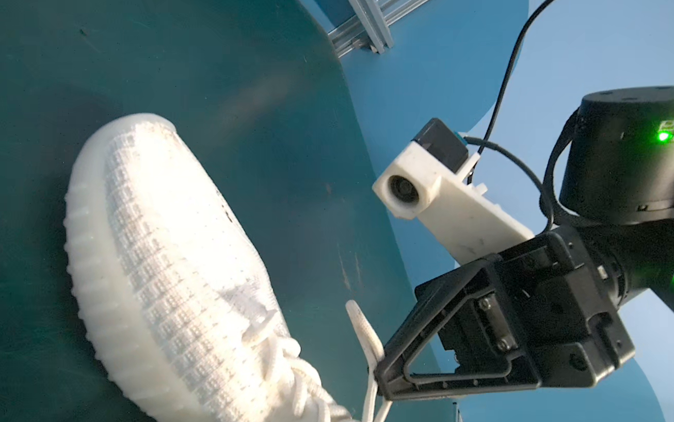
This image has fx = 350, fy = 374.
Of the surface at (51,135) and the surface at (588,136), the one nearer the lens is the surface at (51,135).
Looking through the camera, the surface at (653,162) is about 7.4 inches away.
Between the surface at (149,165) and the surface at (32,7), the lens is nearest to the surface at (149,165).
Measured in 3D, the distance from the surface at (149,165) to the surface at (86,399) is 3.0 inches.
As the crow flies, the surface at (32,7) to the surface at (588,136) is 10.5 inches.
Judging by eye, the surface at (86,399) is 4.0 inches from the camera.
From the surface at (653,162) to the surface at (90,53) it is 10.7 inches.
